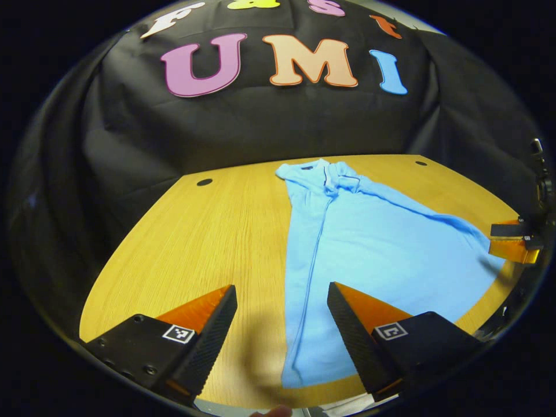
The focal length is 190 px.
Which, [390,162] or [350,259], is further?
[390,162]

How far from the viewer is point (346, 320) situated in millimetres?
95

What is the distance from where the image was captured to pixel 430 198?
35.1 centimetres

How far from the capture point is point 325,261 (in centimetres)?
24.3

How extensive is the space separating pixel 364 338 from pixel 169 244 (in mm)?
342

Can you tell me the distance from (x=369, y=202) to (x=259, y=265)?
0.267 metres

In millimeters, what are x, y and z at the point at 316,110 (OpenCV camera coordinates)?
(140, -409, 586)

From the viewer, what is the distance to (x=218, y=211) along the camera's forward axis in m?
0.397

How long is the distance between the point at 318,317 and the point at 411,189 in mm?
440

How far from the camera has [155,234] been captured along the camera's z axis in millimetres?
332

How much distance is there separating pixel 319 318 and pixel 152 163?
76.7 cm

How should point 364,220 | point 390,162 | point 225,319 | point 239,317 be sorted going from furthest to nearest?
1. point 390,162
2. point 364,220
3. point 239,317
4. point 225,319

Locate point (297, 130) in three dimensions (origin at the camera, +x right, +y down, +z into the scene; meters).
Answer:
(0.071, -0.329, 0.626)

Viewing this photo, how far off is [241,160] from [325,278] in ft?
1.922

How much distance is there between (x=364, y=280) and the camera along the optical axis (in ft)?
0.667

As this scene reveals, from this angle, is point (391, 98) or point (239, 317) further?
point (391, 98)

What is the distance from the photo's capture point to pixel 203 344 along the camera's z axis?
6.1cm

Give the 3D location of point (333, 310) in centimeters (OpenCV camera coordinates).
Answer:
(4.5, 9.3, 12.4)

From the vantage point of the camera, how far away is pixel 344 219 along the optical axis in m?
0.319

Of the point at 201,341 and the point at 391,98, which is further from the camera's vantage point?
the point at 391,98

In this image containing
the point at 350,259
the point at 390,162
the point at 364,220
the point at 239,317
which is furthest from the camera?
the point at 390,162

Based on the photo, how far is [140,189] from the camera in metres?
0.608

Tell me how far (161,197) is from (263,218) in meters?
0.376
